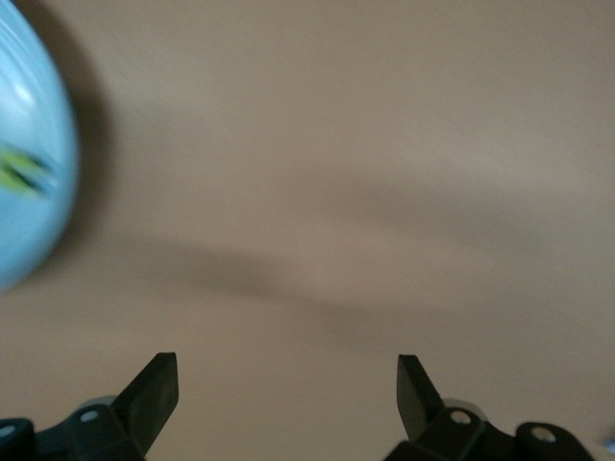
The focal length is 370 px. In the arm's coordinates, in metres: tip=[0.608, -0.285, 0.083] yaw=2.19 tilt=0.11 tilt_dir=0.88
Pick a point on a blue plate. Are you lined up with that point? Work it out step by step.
Blue plate: pixel (36, 122)
Spot straight below the gripper: (291, 301)
Error right in the picture ≈ -0.143 m
Error up in the picture ≈ 0.119 m
Picture right, in the arm's axes = (cos(yaw), sin(yaw)) = (cos(2.19), sin(2.19)) = (-0.580, 0.814)
Picture up, in the arm's axes = (-sin(yaw), cos(yaw)) = (-0.814, -0.580)
Move = error right * picture right + error up * picture up = -0.143 * (-0.580, 0.814) + 0.119 * (-0.814, -0.580) = (-0.014, -0.185) m
New position = tip + move = (0.608, -0.285) + (-0.014, -0.185) = (0.594, -0.470) m
Length of the move = sqrt((-0.014)^2 + (-0.185)^2) = 0.186 m
Lined up (within 0.02 m)? 0.186 >= 0.02, so no
